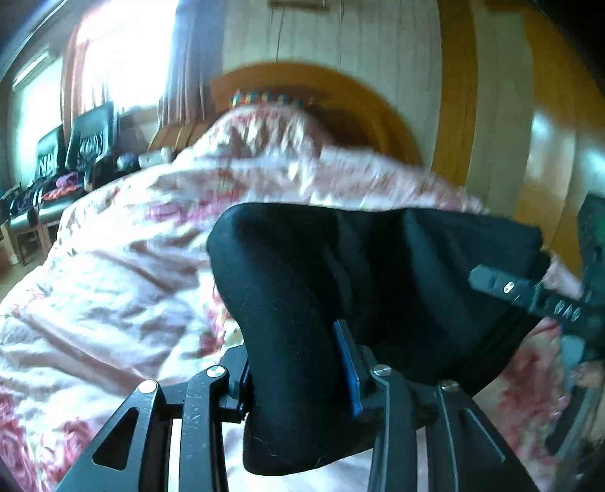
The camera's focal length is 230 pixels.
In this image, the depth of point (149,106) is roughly 1.220 m.
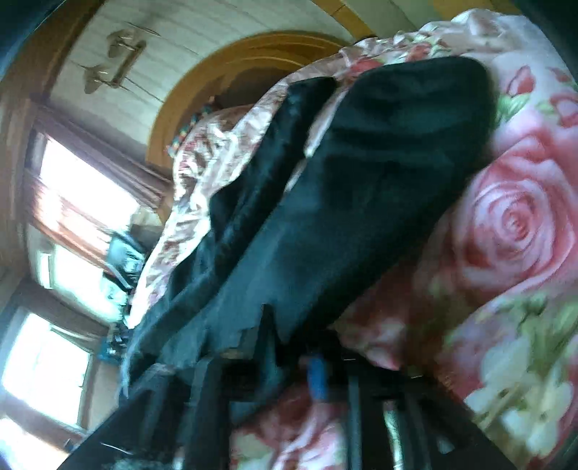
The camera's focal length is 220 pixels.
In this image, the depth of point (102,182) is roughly 1.504 m.
